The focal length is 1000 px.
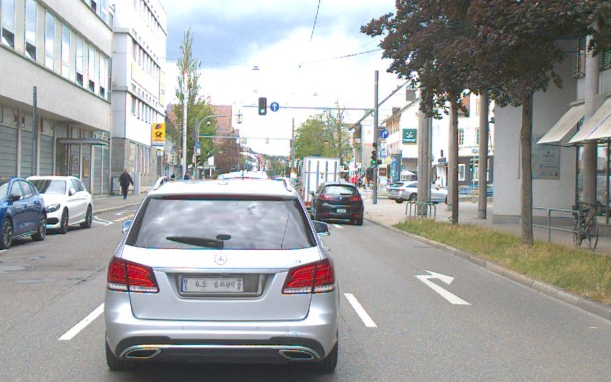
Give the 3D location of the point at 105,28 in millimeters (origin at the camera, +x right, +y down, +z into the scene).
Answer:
(-10927, -8462, 53787)

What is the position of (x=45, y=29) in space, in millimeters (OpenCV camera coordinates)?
(-10490, -6180, 39703)

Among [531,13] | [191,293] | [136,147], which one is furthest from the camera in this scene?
[136,147]

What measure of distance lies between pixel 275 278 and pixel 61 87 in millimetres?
37064

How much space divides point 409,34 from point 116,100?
113 feet

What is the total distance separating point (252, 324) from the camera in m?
6.86

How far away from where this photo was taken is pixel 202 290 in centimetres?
693

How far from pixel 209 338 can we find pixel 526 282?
1031 cm

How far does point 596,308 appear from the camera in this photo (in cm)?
1278

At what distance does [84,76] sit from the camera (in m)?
48.6

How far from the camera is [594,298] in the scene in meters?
13.2

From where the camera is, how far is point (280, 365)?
7.08 metres

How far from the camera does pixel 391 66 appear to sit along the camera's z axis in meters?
31.4

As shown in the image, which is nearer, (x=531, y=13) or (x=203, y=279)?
(x=203, y=279)

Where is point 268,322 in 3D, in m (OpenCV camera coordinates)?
(-0.26, 0.87, 6.93)

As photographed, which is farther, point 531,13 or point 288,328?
point 531,13

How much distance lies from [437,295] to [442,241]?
10.7 m

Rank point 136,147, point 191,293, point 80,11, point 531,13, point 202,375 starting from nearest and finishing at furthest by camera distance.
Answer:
point 191,293, point 202,375, point 531,13, point 80,11, point 136,147

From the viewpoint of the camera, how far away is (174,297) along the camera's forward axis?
22.6ft

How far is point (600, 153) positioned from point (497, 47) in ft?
42.5

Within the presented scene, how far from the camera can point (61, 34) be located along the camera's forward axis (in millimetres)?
42806

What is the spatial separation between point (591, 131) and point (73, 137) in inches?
1020
